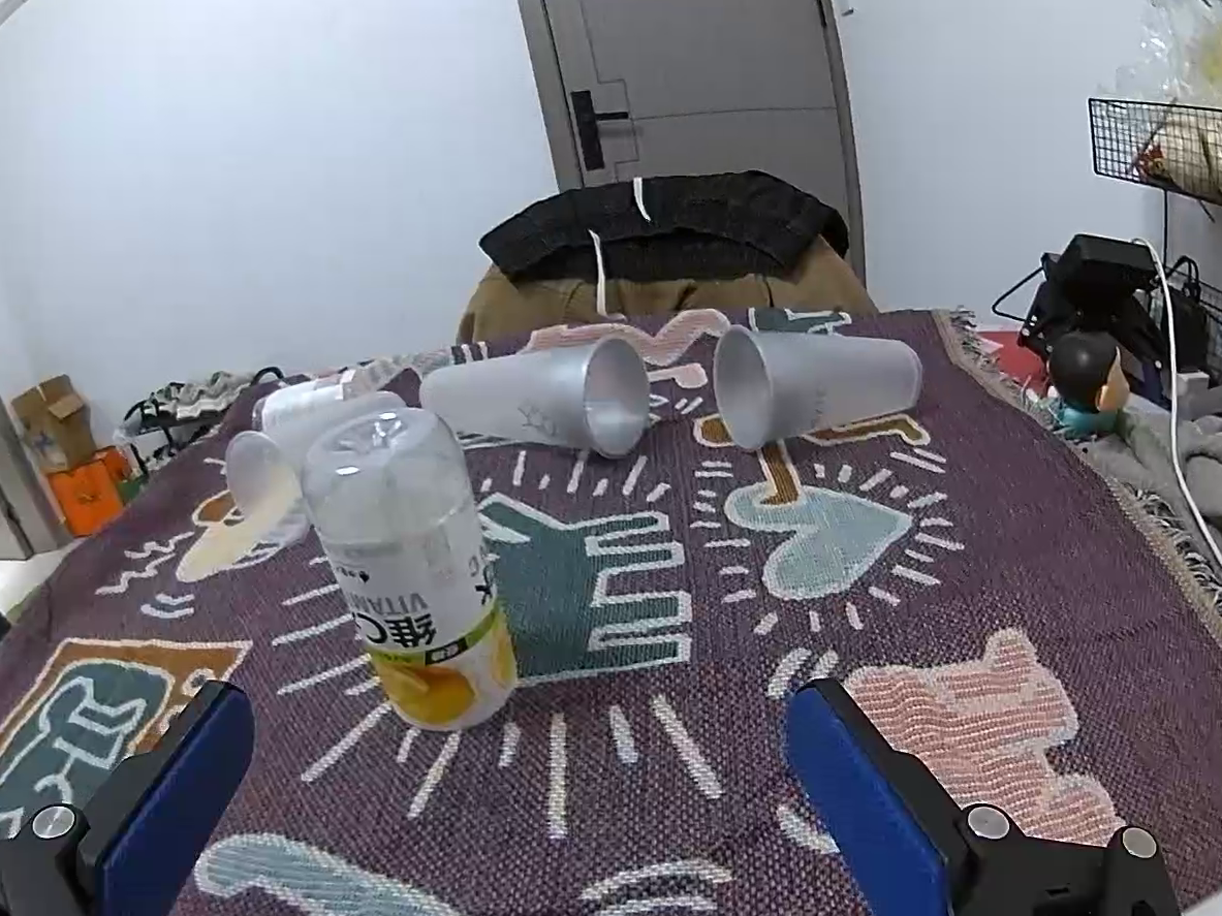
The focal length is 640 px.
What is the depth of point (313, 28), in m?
1.45
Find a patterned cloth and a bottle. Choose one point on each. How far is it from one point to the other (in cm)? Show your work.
Patterned cloth: at (614, 857), depth ≈ 20.0 cm
Bottle: at (384, 484), depth ≈ 21.5 cm
Gap in the image plane ≈ 15.5 cm
Depth gap = 21.5 − 20.0 = 1.5 cm
Total distance = √(gap in the image plane² + depth gap²) = √(15.5² + 1.5²) = 15.6 cm
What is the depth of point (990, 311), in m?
0.99
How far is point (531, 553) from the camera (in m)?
0.37
